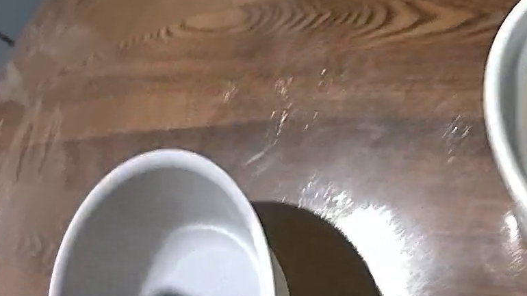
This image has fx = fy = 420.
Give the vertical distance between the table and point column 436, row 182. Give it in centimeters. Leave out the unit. 0.0
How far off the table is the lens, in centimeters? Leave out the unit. 14.7
